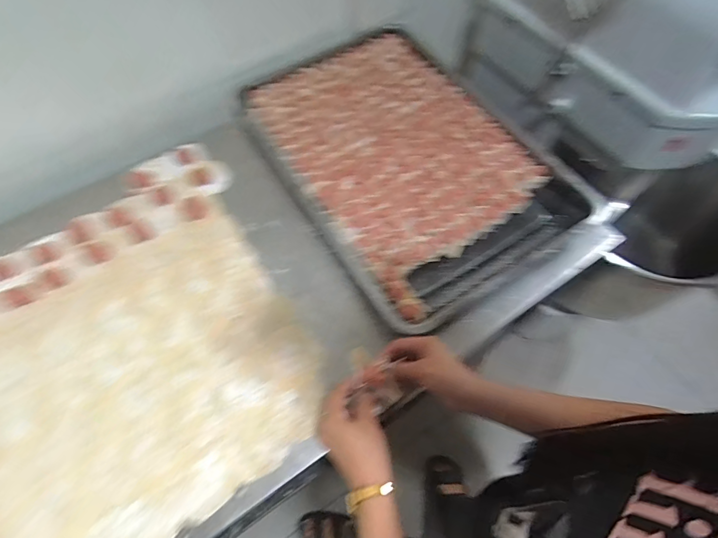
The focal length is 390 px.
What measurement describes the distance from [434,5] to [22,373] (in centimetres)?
101.8

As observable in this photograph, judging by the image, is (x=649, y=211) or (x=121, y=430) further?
(x=649, y=211)

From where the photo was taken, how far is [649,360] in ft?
4.58

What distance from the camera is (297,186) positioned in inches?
25.55

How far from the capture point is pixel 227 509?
1.540 feet

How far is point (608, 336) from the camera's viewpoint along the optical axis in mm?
1403

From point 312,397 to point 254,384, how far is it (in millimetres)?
82

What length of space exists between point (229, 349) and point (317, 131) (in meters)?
0.41

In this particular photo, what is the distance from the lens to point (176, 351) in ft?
1.82

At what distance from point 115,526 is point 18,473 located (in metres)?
0.14

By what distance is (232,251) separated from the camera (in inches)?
24.66

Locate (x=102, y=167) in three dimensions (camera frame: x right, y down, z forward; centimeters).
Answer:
(-50.8, -20.1, 77.7)

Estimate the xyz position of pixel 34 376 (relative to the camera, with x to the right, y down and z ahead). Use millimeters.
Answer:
(-443, 146, 535)

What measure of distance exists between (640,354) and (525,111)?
108.7 centimetres

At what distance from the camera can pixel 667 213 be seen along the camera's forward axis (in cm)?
96.1

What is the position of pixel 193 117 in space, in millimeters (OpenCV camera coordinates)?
(-319, -292, 755)

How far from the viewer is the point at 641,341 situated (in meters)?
1.38

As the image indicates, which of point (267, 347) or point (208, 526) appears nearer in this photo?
point (208, 526)

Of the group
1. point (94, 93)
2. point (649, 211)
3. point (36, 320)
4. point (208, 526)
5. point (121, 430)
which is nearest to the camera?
point (208, 526)

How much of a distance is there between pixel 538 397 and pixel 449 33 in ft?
2.90

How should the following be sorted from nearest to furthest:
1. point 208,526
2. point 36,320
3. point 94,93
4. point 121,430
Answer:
point 208,526, point 121,430, point 36,320, point 94,93

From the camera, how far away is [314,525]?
43.00 inches

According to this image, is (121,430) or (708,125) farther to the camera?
(708,125)
